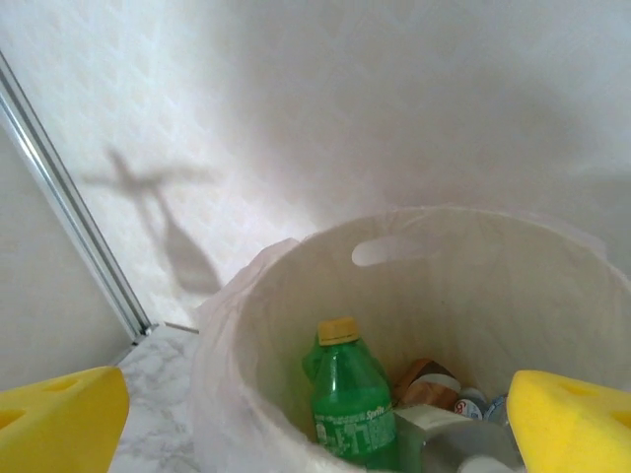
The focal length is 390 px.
Q1. Were the photo printed and hung upside down on a wall, which of the green bottle located at (353, 416) or the yellow cap located at (338, 330) would be seen nearer the ceiling? Return JSON.
A1. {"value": "the green bottle"}

Q2. Pushing the crinkled translucent plastic bag located at (491, 295) from its left side in the image, would it travel toward the edge or the middle of the photo? Return JSON.
A2. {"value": "the edge"}

